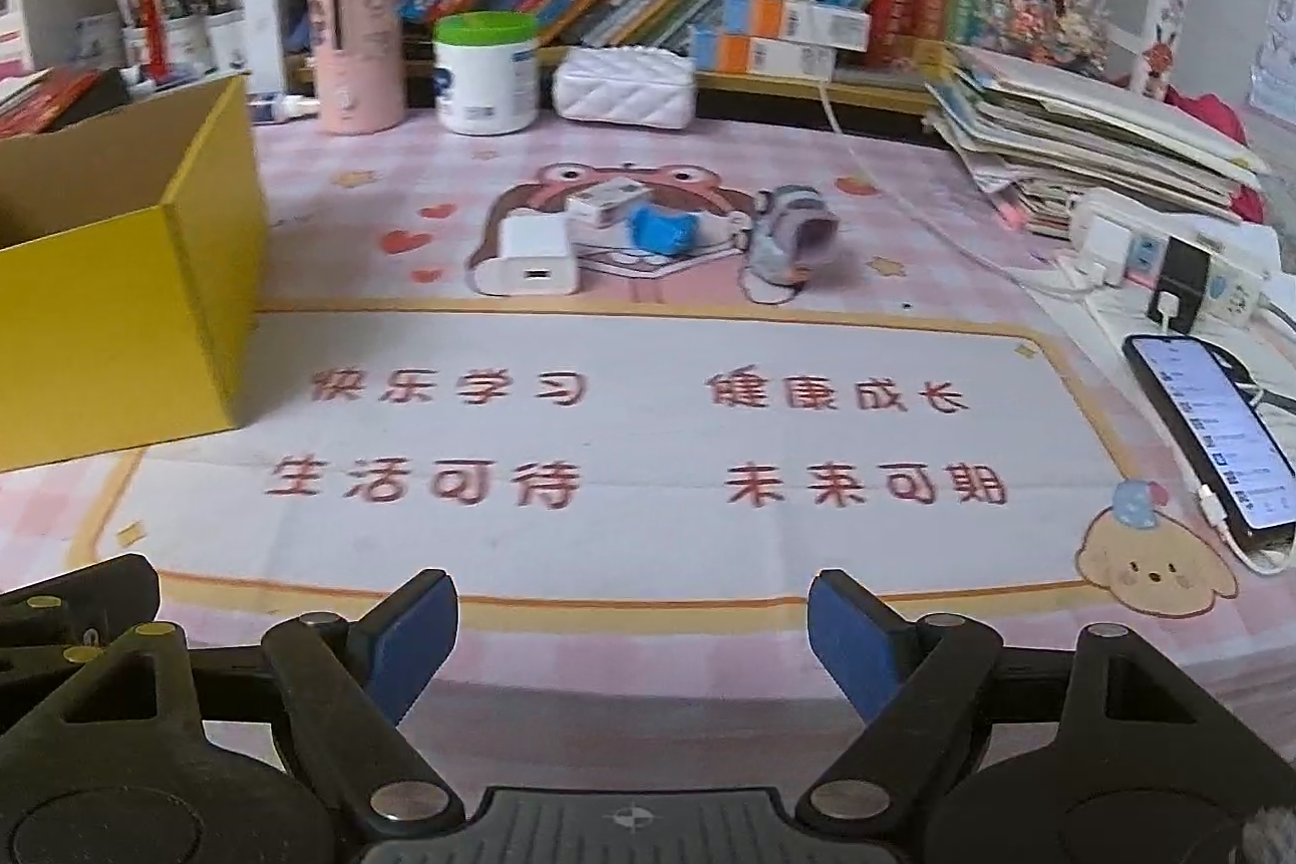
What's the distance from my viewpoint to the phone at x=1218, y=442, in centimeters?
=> The camera is 33.1 cm from the phone at x=1218, y=442.
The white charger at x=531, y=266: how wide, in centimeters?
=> Around 4.5 cm, I'd say.
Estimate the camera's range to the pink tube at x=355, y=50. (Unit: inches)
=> Its depth is about 23.3 in.
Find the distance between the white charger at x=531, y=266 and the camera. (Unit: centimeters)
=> Somewhere near 42.4 cm.
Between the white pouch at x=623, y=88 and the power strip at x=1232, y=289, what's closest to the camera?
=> I'd say the power strip.
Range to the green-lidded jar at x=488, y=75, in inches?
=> 23.7 in.
